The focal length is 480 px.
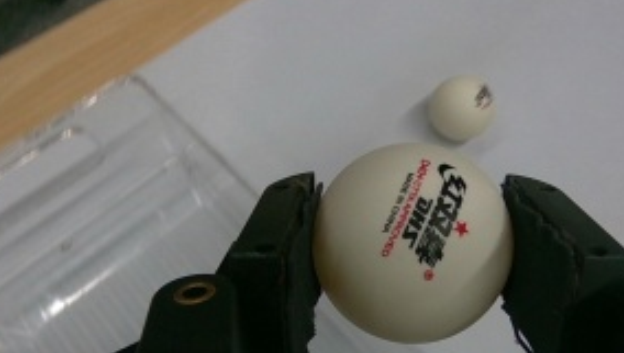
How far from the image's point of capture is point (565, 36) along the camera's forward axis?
337mm

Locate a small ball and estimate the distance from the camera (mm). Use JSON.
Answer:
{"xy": [462, 106], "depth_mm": 273}

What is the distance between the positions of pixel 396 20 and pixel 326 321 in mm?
224

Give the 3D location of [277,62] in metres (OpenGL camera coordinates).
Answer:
(-0.023, 0.079, -0.339)

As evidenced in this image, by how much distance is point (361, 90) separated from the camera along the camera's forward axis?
324 mm

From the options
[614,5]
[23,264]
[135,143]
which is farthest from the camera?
[614,5]

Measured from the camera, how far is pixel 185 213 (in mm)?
290

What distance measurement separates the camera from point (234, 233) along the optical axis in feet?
0.926

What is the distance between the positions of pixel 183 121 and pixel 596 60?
0.956ft

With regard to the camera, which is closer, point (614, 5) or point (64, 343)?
point (64, 343)

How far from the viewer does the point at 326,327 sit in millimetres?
253

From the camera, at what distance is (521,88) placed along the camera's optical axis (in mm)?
318

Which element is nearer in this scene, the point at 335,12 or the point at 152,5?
the point at 335,12

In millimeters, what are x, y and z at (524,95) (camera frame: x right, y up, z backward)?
(146, 56, -315)

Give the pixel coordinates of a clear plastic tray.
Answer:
(64,264)

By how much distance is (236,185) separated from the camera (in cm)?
29.7

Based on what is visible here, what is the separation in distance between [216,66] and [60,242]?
148 mm

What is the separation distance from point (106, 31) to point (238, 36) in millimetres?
112

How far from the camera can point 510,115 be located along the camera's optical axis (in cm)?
30.8
